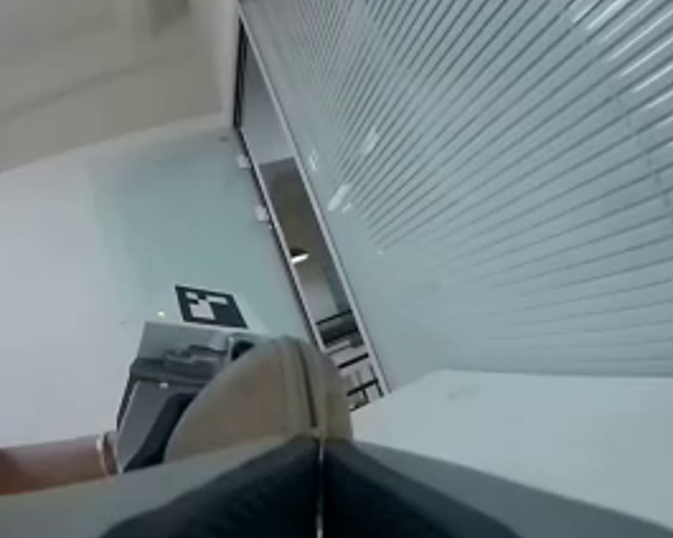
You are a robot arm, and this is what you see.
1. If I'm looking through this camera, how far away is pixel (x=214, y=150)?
87.3 inches
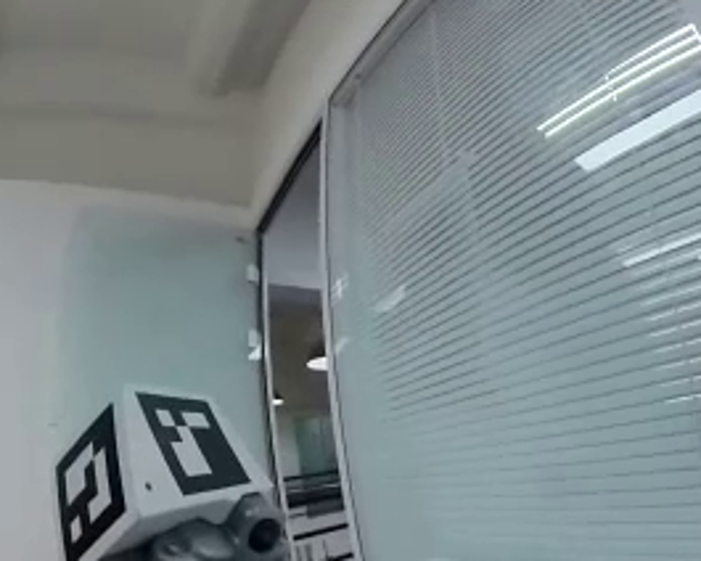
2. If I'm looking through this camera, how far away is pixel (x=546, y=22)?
27.4 inches
